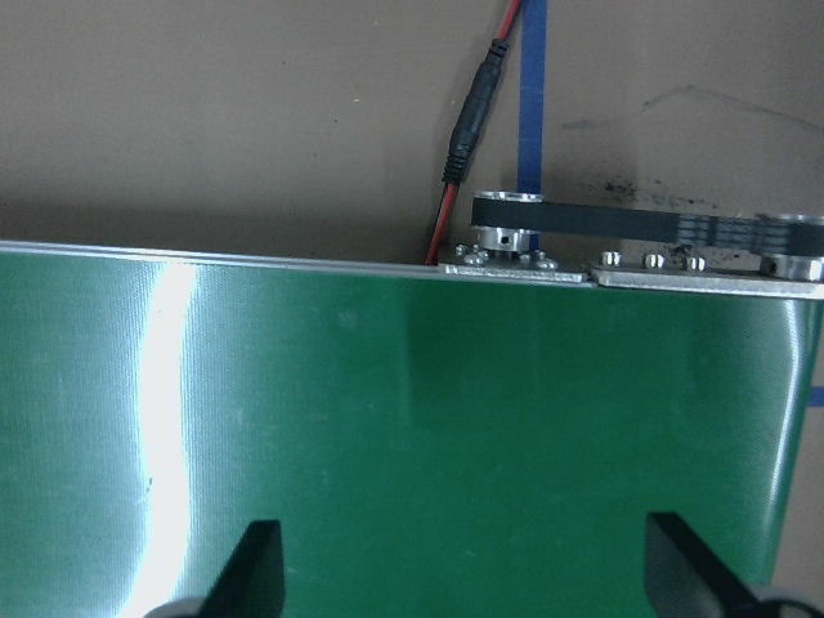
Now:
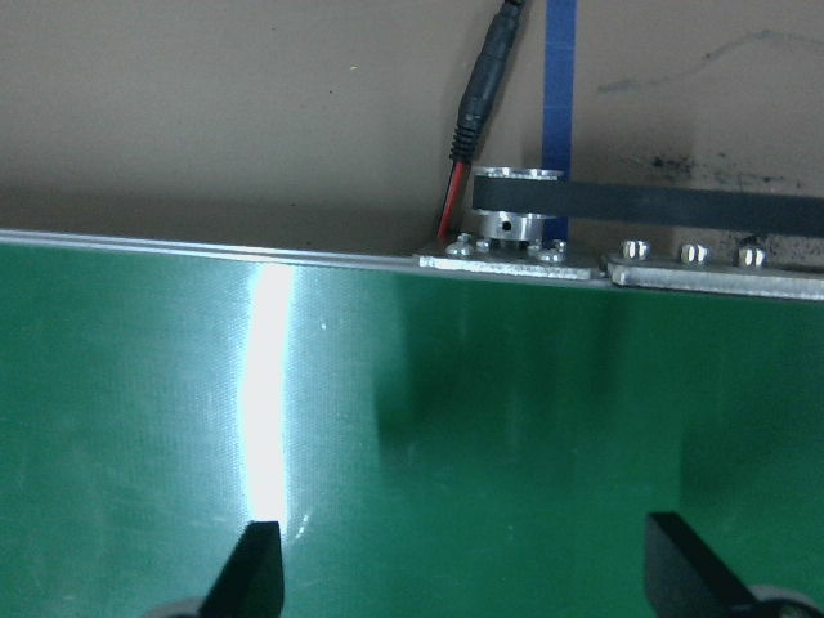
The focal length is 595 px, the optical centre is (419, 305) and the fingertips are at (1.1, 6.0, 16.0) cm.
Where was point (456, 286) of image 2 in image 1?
[476, 289]
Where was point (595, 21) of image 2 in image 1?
[560, 72]
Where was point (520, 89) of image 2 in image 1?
[500, 124]
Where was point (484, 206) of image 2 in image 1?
[484, 223]
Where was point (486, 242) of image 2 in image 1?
[485, 253]
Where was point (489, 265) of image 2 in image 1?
[503, 271]
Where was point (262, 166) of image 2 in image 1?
[271, 184]
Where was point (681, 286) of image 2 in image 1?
[651, 286]
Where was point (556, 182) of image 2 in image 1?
[541, 204]
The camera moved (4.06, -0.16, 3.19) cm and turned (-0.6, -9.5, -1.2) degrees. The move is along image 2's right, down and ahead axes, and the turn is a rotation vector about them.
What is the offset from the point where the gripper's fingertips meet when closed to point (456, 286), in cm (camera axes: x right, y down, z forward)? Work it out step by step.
Same point in image 1: (476, 289)
Lens distortion: small
Without the rotation = (476, 289) rotated by (0.6, 9.5, 1.2) degrees = (579, 284)
Disparity in x = 579 - 456 = 123 px
Pixels from centre = 579 - 419 = 160 px
Depth = (focal length * move right - pixels from centre * move ahead) / disparity = (595 * 4.06 - 160 * 3.19) / 123 = (2415.7 - 510.4) / 123 = 1905.3 / 123 = 15.5 cm
Right of the camera = (x - centre x) * depth / focal length = (456 - 419) * 15.5 / 595 = 1.0 cm
Down from the camera = (y - centre y) * depth / focal length = (286 - 305) * 15.5 / 595 = -0.5 cm
Offset = (right, down, depth) - fingertips = (1.0, -0.5, 15.5) - (1.1, 6.0, 16.0) = (-0.1, -6.5, -0.5) cm
If I closed now, would that point be between the fingertips? no
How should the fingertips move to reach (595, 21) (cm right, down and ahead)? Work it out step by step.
Same point in image 1: (560, 72)
Lens distortion: small
Without the rotation = (560, 72) rotated by (0.6, 9.5, 1.2) degrees = (676, 56)
Disparity in x = 676 - 595 = 81 px
Pixels from centre = 676 - 419 = 257 px
Depth = (focal length * move right - pixels from centre * move ahead) / disparity = (595 * 4.06 - 257 * 3.19) / 81 = (2415.7 - 819.83) / 81 = 1595.87 / 81 = 19.7 cm
Right of the camera = (x - centre x) * depth / focal length = (595 - 419) * 19.7 / 595 = 5.8 cm
Down from the camera = (y - centre y) * depth / focal length = (21 - 305) * 19.7 / 595 = -9.4 cm
Offset = (right, down, depth) - fingertips = (5.8, -9.4, 19.7) - (1.1, 6.0, 16.0) = (4.7, -15.4, 3.7) cm
If I closed now, would that point be between the fingertips? no
